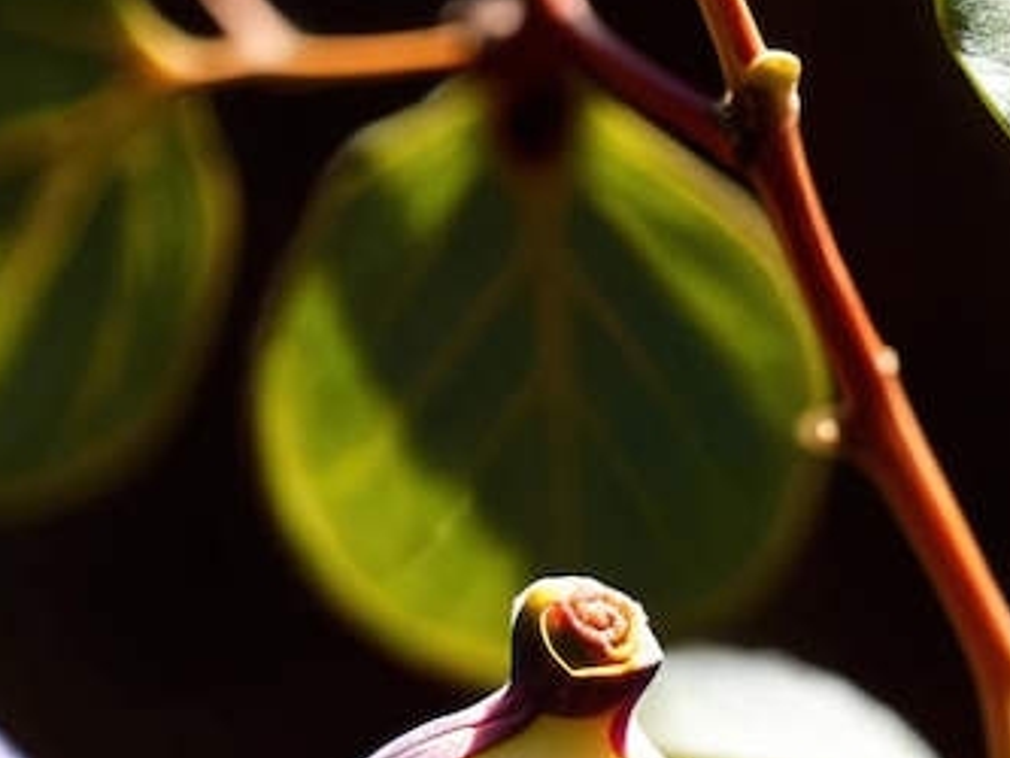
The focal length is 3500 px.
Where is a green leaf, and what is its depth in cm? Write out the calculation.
Position in the image: (529, 374)
Edge pixels: (298, 234), (796, 538)
Apparent span = √((796 - 298)² + (538 - 234)²) = 583 px
True span ≈ 4.7 cm
Depth = focal length × true span / apparent span = 3500 × 4.7 / 583 = 28.2 cm
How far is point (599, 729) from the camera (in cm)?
19.7
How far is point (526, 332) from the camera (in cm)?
27.9
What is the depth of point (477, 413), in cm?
28.1
